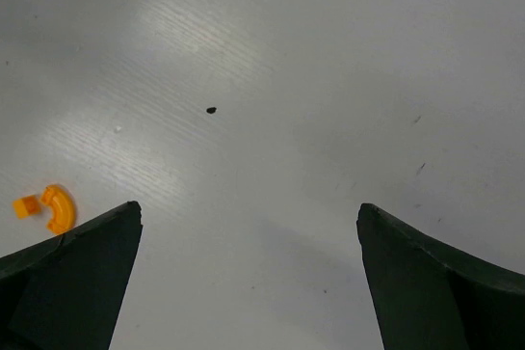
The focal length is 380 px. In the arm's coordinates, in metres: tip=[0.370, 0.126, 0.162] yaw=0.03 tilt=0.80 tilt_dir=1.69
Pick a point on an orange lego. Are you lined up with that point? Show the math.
Orange lego: pixel (55, 197)
Going straight down, the gripper lands at: (275, 172)
Offset right in the image ≈ -0.182 m
Offset up in the image ≈ -0.022 m
Image right, in the arm's axes = (cos(yaw), sin(yaw)) = (cos(0.03), sin(0.03)) = (1.000, 0.030)
Image up, in the arm's axes = (-sin(yaw), cos(yaw)) = (-0.030, 1.000)
Move = offset right × image right + offset up × image up = -0.182 × (1.000, 0.030) + (-0.022) × (-0.030, 1.000) = (-0.181, -0.027) m
Goal = tip + move = (0.370, 0.126) + (-0.181, -0.027) = (0.189, 0.099) m
Length of the move = √((-0.181)² + (-0.027)²) = 0.183 m
Lined up (within 0.02 m)? 0.183 ≥ 0.02, so no
